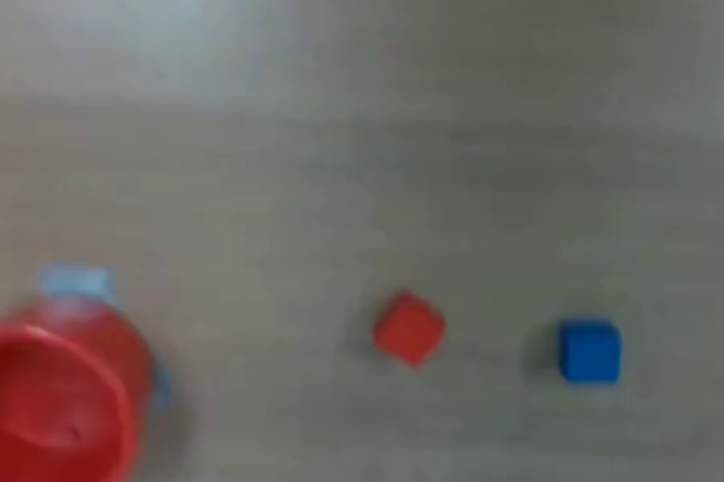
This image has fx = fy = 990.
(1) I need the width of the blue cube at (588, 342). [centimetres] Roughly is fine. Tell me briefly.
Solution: Looks like 3 cm.
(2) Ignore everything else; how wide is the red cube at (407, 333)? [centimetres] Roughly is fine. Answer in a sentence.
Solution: It measures about 3 cm.
